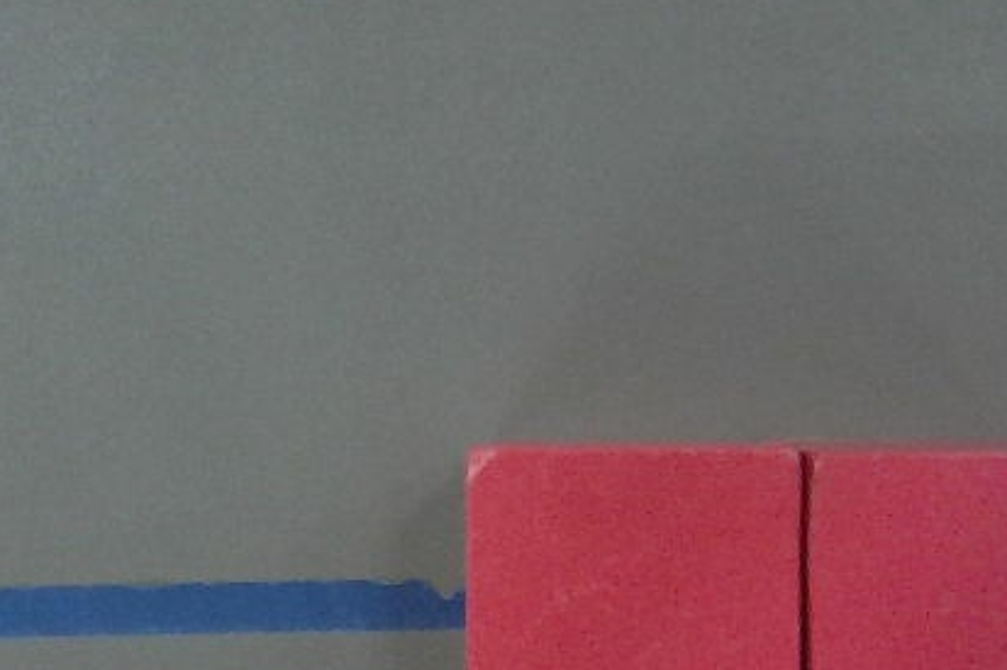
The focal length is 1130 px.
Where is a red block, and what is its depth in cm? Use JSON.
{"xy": [632, 571], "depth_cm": 16.8}
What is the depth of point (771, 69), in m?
0.213
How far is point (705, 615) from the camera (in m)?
0.168
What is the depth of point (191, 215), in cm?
21.7
